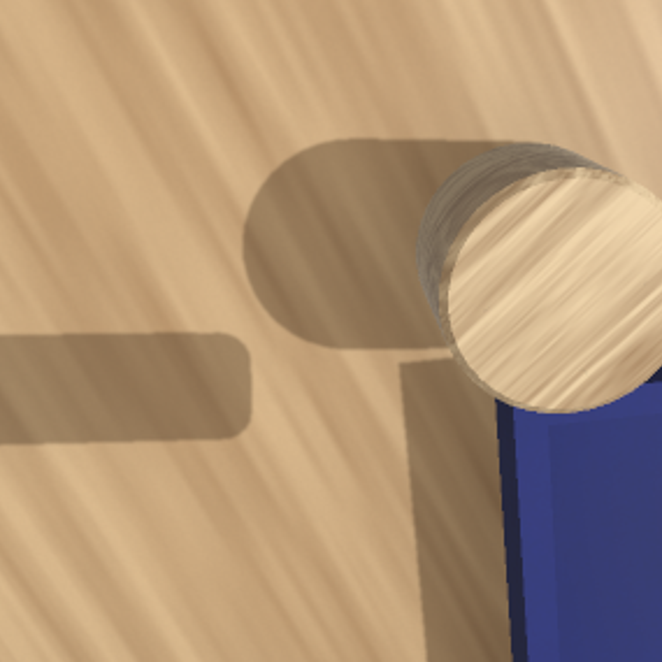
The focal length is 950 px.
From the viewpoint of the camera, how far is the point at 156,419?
0.171 m

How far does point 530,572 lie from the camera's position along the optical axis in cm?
16.4

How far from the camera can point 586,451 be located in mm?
172

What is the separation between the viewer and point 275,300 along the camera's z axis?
0.165 meters

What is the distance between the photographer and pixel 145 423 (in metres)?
0.171

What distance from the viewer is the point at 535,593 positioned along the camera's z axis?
16.5 cm

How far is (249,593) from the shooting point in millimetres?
183

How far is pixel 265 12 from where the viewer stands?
150 millimetres
